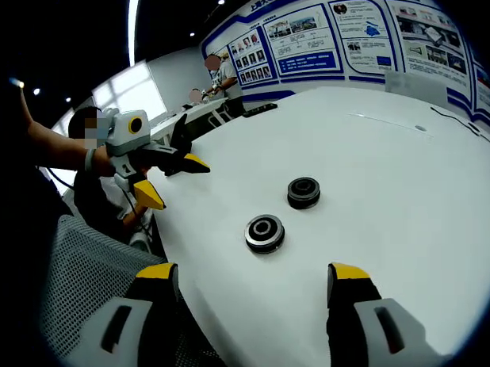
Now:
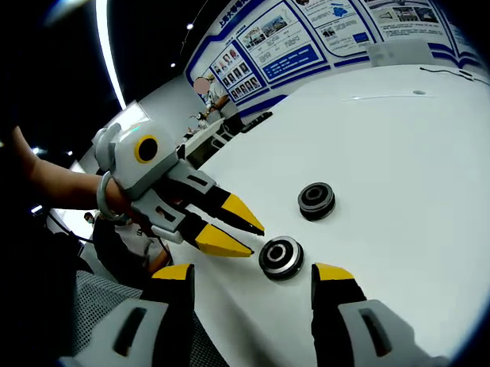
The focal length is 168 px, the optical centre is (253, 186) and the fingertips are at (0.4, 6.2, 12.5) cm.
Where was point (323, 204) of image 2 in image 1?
[310, 196]
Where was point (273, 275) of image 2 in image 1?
[255, 246]
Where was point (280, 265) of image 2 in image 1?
[263, 238]
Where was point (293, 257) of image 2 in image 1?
[275, 234]
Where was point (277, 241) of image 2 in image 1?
[265, 218]
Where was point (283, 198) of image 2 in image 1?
[271, 184]
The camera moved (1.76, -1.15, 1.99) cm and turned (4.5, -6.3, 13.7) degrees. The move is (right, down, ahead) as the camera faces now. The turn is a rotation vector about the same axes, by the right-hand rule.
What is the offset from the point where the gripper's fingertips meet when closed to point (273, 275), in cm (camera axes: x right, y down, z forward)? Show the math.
Same point in image 1: (255, 246)
Lens distortion: large, but it mostly cancels out here
Without the rotation = (255, 246) rotated by (-4.5, 6.3, -13.7) degrees = (290, 258)
Parallax in x = 290 - 273 = 17 px
Pixels from centre = 290 - 253 = 37 px
Depth = (focal length * move right - pixels from centre * move ahead) / parallax = (168 * 1.76 - 37 * 1.99) / 17 = (295.68 - 73.63) / 17 = 222.05 / 17 = 13.1 cm
Right of the camera ~ 1.7 cm
Down from the camera ~ 7.7 cm
From the fingertips = (right, down, depth) - fingertips = (1.7, 7.7, 13.1) - (0.4, 6.2, 12.5) = (1.3, 1.5, 0.6) cm
If I closed now, would that point be between the fingertips? maybe
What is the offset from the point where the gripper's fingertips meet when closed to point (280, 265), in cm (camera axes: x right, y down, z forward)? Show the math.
Same point in image 1: (263, 238)
Lens distortion: too large to triangulate
Estimated depth ~ 13.4 cm
Right of the camera ~ 2.4 cm
Down from the camera ~ 6.9 cm
From the fingertips = (right, down, depth) - fingertips = (2.4, 6.9, 13.4) - (0.4, 6.2, 12.5) = (2.0, 0.7, 0.9) cm
If I closed now, would that point be between the fingertips? maybe
